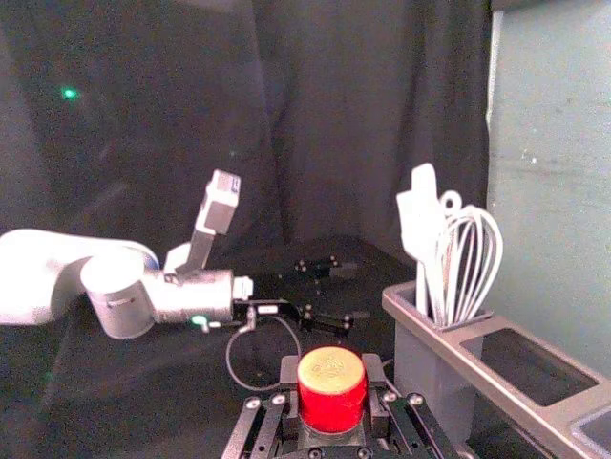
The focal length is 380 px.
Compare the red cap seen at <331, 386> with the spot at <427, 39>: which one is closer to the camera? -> red cap seen at <331, 386>
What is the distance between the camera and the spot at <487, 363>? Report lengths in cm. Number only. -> 26.3
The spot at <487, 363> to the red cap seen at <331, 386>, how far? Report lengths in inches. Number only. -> 7.2
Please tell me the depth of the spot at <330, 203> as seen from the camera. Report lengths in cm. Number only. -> 89.3
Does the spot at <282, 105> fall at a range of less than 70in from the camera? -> yes
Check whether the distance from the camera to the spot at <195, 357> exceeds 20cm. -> yes
